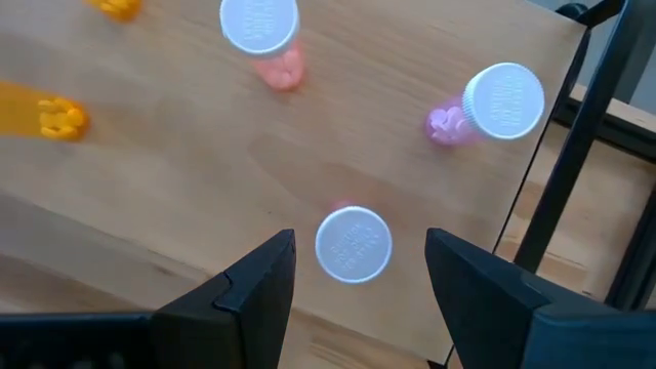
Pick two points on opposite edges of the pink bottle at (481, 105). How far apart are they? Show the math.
Real size: about 2.3 cm
Edge pixels: (467, 87), (508, 139)
Size in the image = sqrt((508 - 467)^2 + (139 - 87)^2) = 66 px
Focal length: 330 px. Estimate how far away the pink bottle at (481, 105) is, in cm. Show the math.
Depth = focal length * real size / size in the image = 330 * 2.3 / 66 = 11.5 cm
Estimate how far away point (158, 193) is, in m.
0.174
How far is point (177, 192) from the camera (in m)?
0.174
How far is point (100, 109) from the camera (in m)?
0.173
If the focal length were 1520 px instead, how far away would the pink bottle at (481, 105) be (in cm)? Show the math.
Depth = focal length * real size / size in the image = 1520 * 2.3 / 66 = 53.0 cm
